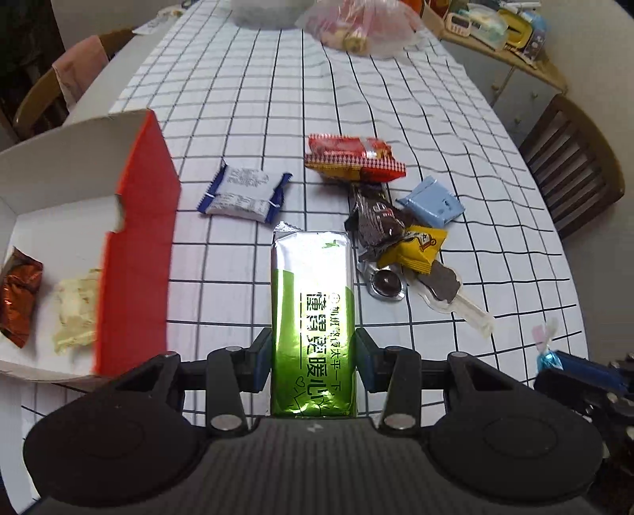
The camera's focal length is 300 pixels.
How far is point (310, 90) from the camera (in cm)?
38.7
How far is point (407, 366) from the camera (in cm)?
8.6
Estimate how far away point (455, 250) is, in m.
0.294
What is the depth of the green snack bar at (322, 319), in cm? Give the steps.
Real size ≈ 3.7 cm
Endpoints: (272, 319), (353, 319)
Size in pixels = 353 - 272 = 81 px
Distance from the camera = focal length * real size / size in pixels = 300 * 3.7 / 81 = 13.7 cm
